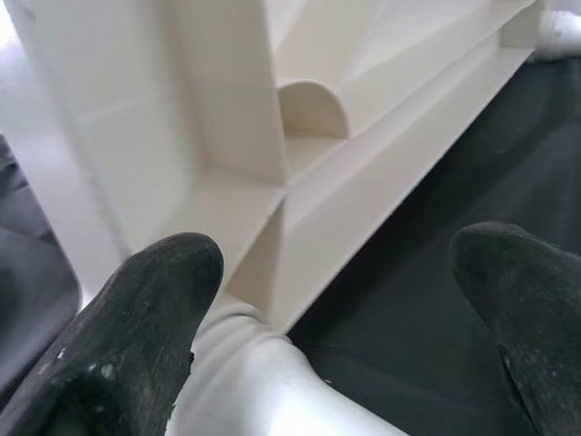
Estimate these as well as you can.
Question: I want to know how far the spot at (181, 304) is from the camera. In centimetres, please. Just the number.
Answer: 7.8

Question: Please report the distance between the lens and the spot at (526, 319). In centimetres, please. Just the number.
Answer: 7.2

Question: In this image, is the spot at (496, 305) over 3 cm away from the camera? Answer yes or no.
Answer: Yes.

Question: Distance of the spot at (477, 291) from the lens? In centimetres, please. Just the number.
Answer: 9.1

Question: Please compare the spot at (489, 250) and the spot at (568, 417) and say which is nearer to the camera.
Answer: spot at (568, 417)

